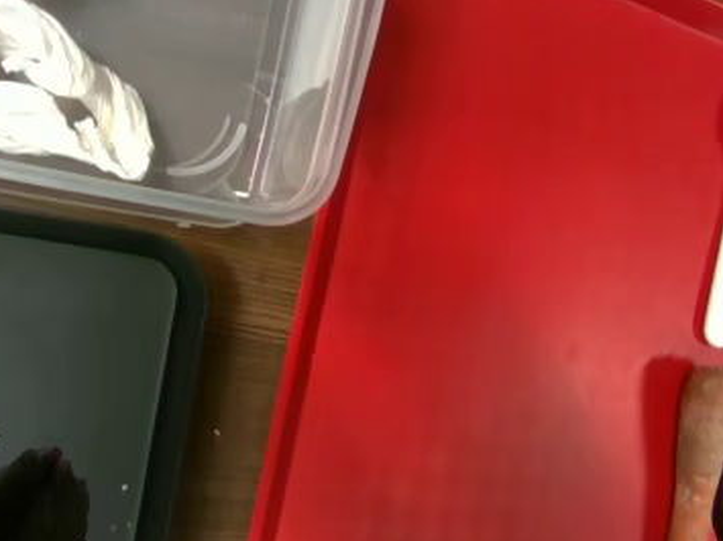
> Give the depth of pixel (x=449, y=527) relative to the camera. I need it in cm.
32.5 centimeters or so.
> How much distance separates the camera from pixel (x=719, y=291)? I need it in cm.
It's about 36.3 centimeters away.
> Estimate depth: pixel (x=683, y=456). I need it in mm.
Maybe 349 millimeters.
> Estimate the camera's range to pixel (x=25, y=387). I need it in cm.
It's about 26.9 centimeters away.
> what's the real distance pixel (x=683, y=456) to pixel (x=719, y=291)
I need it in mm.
Estimated: 94 millimeters.
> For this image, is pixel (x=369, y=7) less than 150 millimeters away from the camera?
No.
